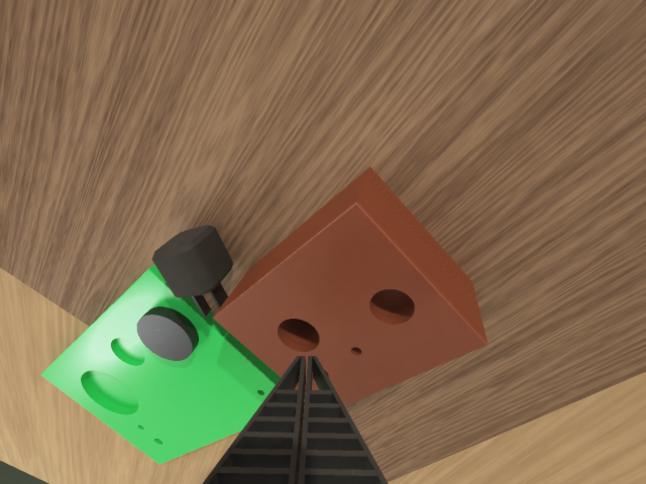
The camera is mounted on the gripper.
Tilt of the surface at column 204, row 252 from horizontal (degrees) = 88
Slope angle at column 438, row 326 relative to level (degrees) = 0
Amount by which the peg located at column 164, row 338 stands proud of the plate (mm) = 8
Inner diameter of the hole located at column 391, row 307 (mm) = 18
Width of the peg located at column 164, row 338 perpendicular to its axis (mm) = 40
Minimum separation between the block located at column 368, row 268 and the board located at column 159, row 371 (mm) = 49
